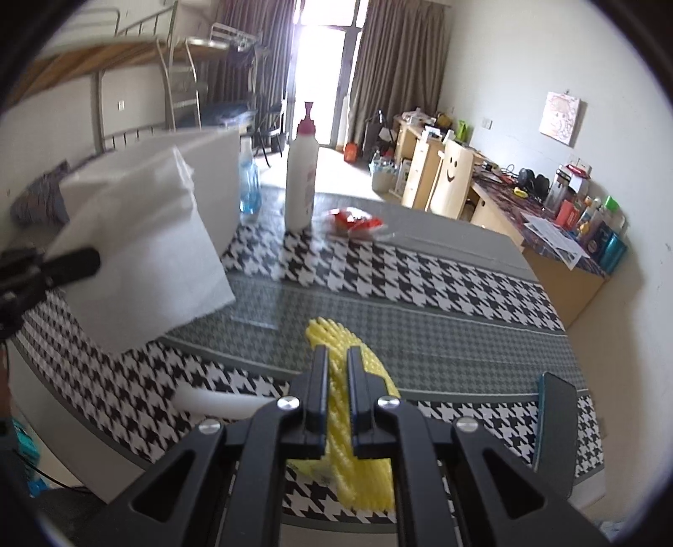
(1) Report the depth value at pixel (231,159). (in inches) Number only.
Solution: 10.3
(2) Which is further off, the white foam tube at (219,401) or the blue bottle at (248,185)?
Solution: blue bottle
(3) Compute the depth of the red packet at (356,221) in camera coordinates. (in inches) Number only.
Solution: 15.0
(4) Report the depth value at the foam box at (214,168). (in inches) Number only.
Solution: 9.2
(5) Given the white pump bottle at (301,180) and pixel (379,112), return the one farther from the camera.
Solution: pixel (379,112)
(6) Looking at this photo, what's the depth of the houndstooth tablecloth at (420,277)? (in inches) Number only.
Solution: 13.5
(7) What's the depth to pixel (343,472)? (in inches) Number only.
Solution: 3.3
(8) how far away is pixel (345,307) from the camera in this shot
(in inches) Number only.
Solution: 11.2
